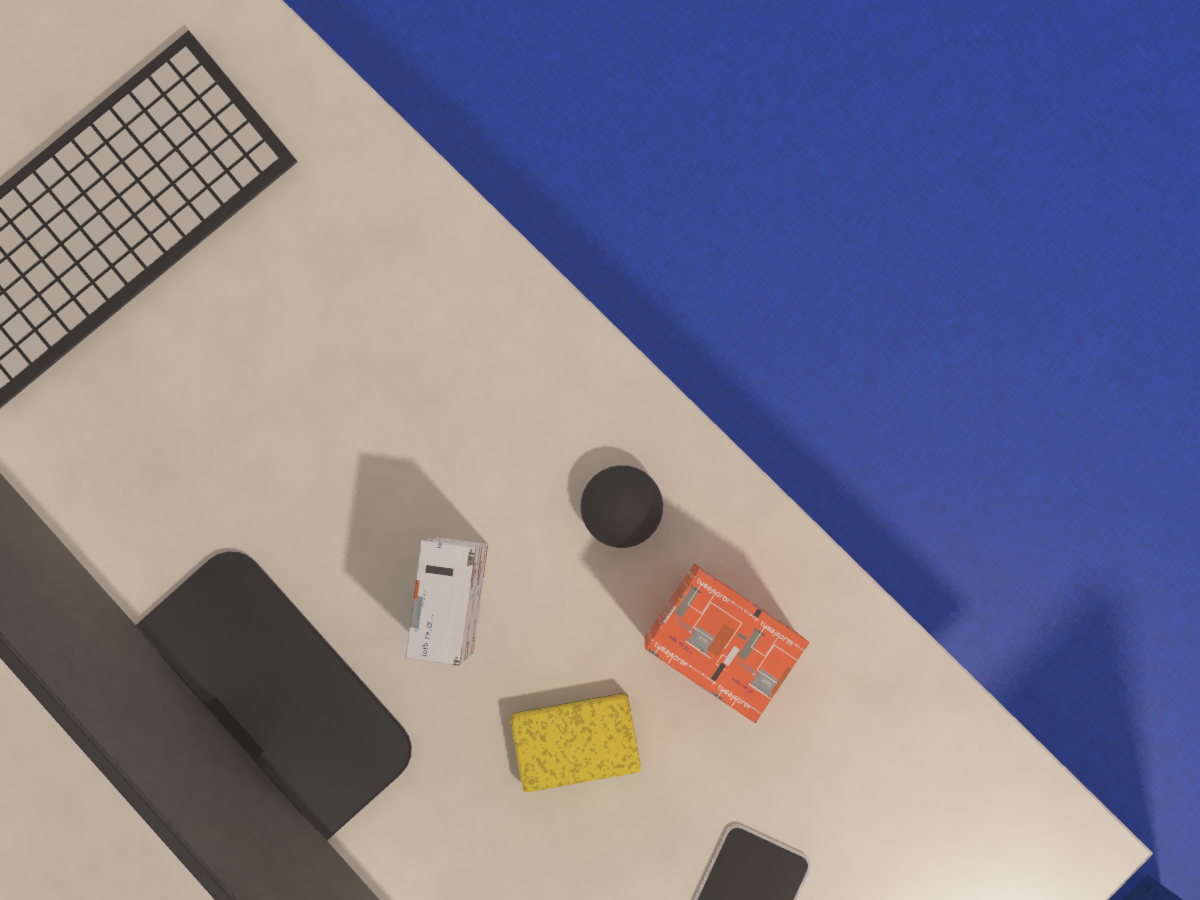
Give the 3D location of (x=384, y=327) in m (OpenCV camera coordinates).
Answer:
(-0.165, -0.094, 2.051)

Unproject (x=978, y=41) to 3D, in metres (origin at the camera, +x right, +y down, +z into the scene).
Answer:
(0.386, -0.417, 2.728)

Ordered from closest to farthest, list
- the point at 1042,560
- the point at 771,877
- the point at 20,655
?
1. the point at 20,655
2. the point at 771,877
3. the point at 1042,560

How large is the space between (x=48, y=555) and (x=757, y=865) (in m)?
0.586

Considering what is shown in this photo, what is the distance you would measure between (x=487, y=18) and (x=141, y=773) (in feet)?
4.326

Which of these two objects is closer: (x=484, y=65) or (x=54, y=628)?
(x=54, y=628)

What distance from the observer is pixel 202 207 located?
6.686 feet

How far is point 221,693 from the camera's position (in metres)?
2.036

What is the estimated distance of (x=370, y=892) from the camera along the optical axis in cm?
190.8

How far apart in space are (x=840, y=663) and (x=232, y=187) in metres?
0.589

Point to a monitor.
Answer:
(190,742)

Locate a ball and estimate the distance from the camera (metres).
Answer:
(621,506), 1.983 metres

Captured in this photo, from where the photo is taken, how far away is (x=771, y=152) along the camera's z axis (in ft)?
8.950

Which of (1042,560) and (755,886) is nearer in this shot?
(755,886)

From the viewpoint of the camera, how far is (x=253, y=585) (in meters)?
2.038

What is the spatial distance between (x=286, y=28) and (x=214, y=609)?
0.450 m

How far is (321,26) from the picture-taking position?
2737 mm

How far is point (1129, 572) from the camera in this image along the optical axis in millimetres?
2713

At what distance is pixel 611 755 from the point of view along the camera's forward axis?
6.578ft
